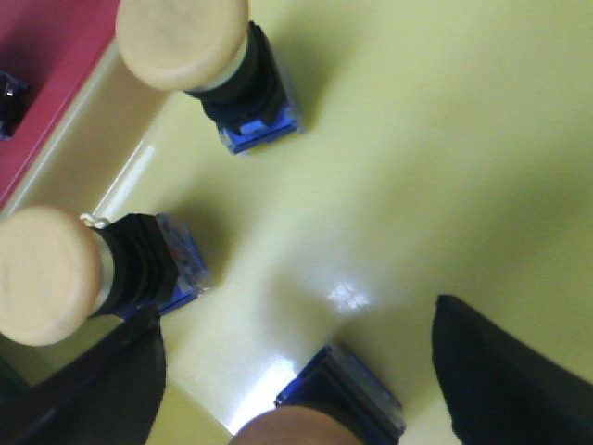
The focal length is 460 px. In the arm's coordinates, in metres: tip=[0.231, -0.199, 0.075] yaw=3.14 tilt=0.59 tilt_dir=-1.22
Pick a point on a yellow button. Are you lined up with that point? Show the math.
Yellow button: pixel (296, 429)
Where the gripper would land: (343, 323)
Offset right in the image ≈ 0.003 m
Offset up in the image ≈ -0.016 m
Image right, in the arm's axes = (cos(yaw), sin(yaw)) = (cos(3.14), sin(3.14)) = (-1.000, 0.002)
Image up, in the arm's axes = (-sin(yaw), cos(yaw)) = (-0.002, -1.000)
Move = offset right × image right + offset up × image up = 0.003 × (-1.000, 0.002) + (-0.016) × (-0.002, -1.000) = (-0.003, 0.016) m
Target = tip + move = (0.231, -0.199) + (-0.003, 0.016) = (0.228, -0.183) m
Length of the move = √((-0.003)² + 0.016²) = 0.016 m
Lined up (within 0.02 m)? 0.016 < 0.02, so yes
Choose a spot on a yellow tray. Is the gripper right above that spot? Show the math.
Yellow tray: pixel (426, 139)
Where the gripper would land: (343, 323)
Offset right in the image ≈ 0.037 m
Offset up in the image ≈ 0.071 m
Image right, in the arm's axes = (cos(yaw), sin(yaw)) = (cos(3.14), sin(3.14)) = (-1.000, 0.002)
Image up, in the arm's axes = (-sin(yaw), cos(yaw)) = (-0.002, -1.000)
Move = offset right × image right + offset up × image up = 0.037 × (-1.000, 0.002) + 0.071 × (-0.002, -1.000) = (-0.037, -0.071) m
Target = tip + move = (0.231, -0.199) + (-0.037, -0.071) = (0.194, -0.270) m
Length of the move = √((-0.037)² + (-0.071)²) = 0.080 m
Lined up (within 0.02 m)? 0.080 ≥ 0.02, so no
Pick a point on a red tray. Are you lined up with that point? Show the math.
Red tray: pixel (46, 47)
Where the gripper would land: (343, 323)
Offset right in the image ≈ -0.140 m
Offset up in the image ≈ 0.136 m
Image right, in the arm's axes = (cos(yaw), sin(yaw)) = (cos(3.14), sin(3.14)) = (-1.000, 0.002)
Image up, in the arm's axes = (-sin(yaw), cos(yaw)) = (-0.002, -1.000)
Move = offset right × image right + offset up × image up = -0.140 × (-1.000, 0.002) + 0.136 × (-0.002, -1.000) = (0.140, -0.136) m
Target = tip + move = (0.231, -0.199) + (0.140, -0.136) = (0.371, -0.335) m
Length of the move = √(0.140² + (-0.136)²) = 0.195 m
Lined up (within 0.02 m)? 0.195 ≥ 0.02, so no
